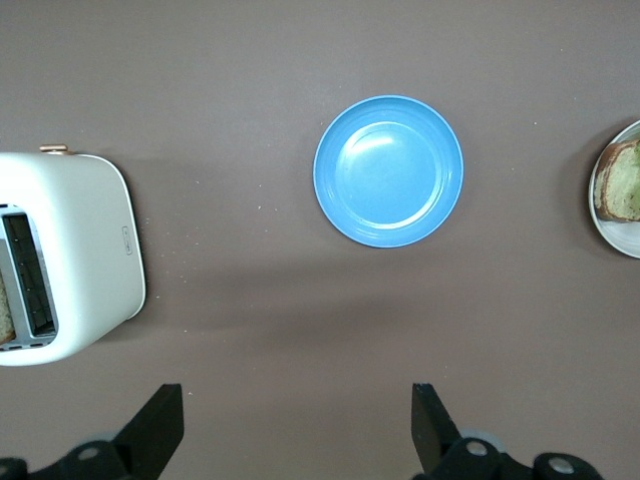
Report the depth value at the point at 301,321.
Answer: 0.567m, roughly.
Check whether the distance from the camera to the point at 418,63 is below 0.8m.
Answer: yes
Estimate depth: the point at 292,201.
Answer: 0.541m, roughly.
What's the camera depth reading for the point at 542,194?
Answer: Roughly 0.540m from the viewpoint.
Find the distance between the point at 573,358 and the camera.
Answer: Its depth is about 0.578m.
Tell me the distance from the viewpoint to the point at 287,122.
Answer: Roughly 0.524m.
